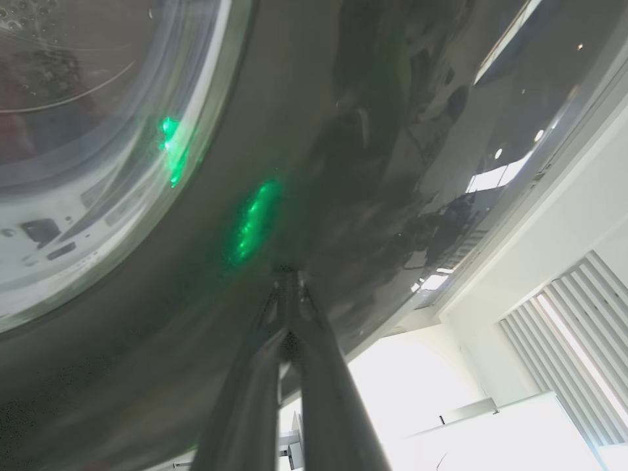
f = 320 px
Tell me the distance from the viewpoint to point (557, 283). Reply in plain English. In camera coordinates, point (557, 283) has a depth of 1.88 metres.
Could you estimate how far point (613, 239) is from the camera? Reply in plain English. The estimated depth of point (613, 239) from the camera is 1.65 metres.
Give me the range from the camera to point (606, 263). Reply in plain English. The distance between the lens and point (606, 263) is 1.68 metres.
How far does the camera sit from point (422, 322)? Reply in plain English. The picture puts point (422, 322) at a depth of 2.50 metres.
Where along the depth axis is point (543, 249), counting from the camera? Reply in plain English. In this image, the depth of point (543, 249) is roughly 1.93 metres.
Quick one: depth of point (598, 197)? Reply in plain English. Relative to the camera, point (598, 197) sits at a depth of 1.68 metres.
